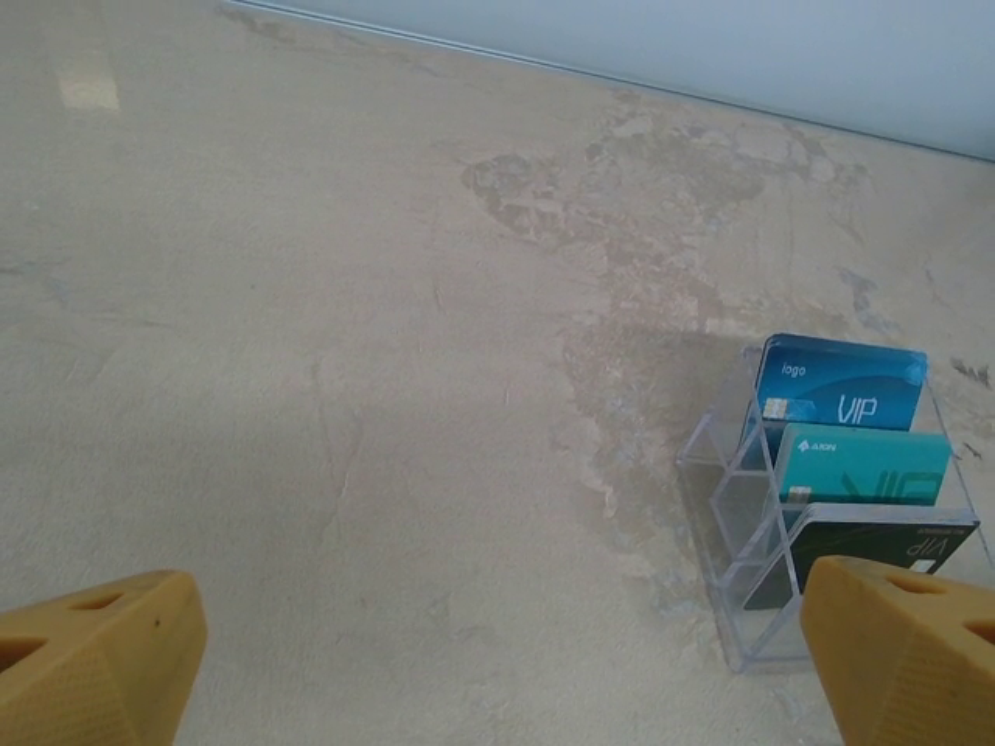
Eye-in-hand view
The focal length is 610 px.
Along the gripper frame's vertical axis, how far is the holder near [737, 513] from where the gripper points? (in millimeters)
down 92 mm

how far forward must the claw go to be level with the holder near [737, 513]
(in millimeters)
131 mm

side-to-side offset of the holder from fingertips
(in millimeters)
right 101 mm

